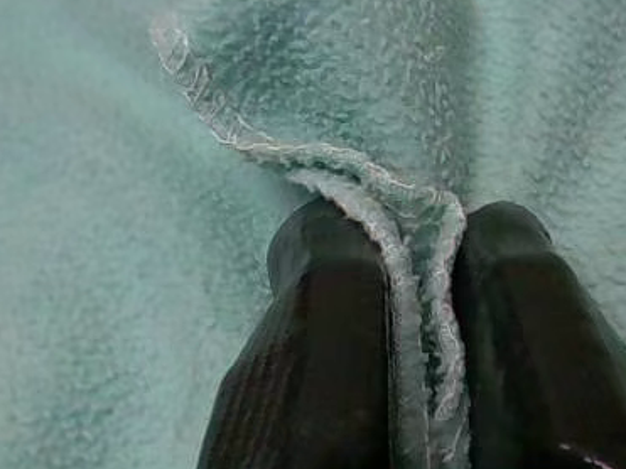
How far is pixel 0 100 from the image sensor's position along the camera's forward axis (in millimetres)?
136

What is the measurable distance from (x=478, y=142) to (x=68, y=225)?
0.066m

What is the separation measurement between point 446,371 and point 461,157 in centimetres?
3.3

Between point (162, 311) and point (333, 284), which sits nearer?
point (333, 284)

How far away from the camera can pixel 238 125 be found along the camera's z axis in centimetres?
9.5

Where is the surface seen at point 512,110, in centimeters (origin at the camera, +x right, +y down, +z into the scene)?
(2.8, -1.8, 9.7)

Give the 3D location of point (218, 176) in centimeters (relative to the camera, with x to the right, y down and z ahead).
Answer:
(-1.4, -0.9, 10.7)

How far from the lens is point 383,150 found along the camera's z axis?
0.092 meters

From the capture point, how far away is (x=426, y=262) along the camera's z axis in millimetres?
81

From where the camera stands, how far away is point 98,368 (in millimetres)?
100

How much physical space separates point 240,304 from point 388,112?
3.4 cm

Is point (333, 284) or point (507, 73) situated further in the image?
point (507, 73)

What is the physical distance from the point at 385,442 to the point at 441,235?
0.029m

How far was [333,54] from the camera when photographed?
0.298ft

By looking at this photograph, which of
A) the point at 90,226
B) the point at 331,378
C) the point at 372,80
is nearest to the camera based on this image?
the point at 331,378

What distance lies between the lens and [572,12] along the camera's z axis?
99 millimetres

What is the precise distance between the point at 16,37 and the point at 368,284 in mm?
106

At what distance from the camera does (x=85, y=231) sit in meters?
0.112

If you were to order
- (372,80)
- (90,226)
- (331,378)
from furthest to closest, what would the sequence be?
(90,226) → (372,80) → (331,378)

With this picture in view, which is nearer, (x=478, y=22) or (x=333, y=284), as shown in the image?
(x=333, y=284)

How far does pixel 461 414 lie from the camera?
0.235 ft

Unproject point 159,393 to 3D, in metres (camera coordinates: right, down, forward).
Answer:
(-0.021, 0.022, 0.097)
